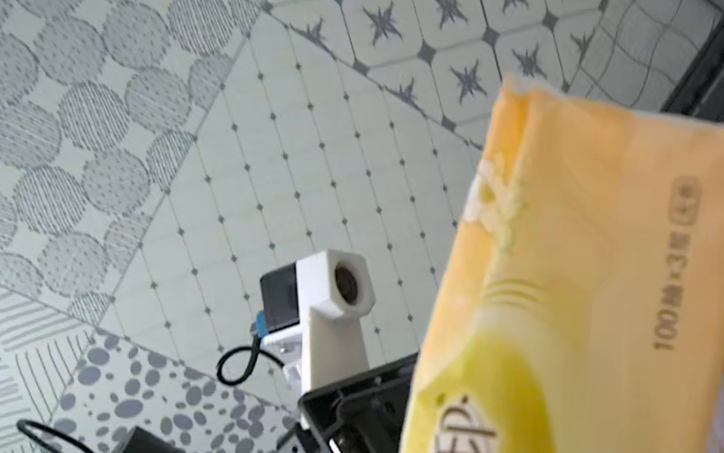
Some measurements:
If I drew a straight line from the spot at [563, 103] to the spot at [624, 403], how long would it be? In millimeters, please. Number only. 38
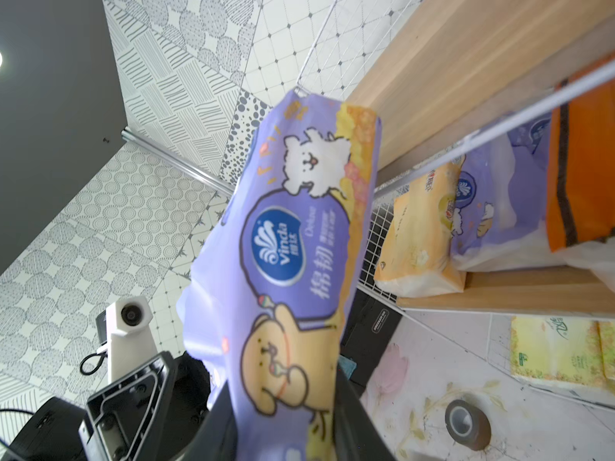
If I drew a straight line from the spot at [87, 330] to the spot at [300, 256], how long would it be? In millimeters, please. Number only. 828
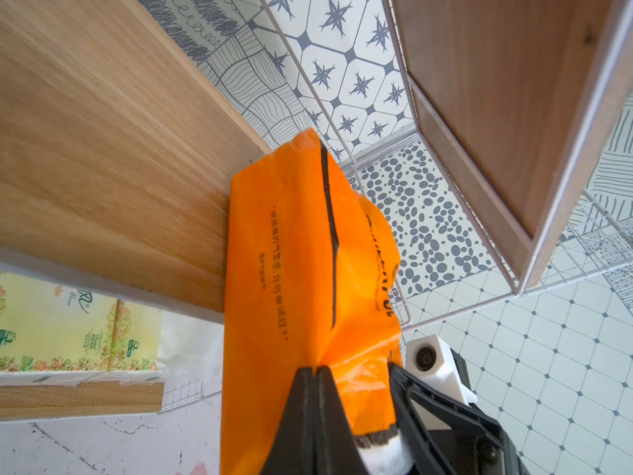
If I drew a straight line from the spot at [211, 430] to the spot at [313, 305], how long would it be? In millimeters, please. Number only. 399
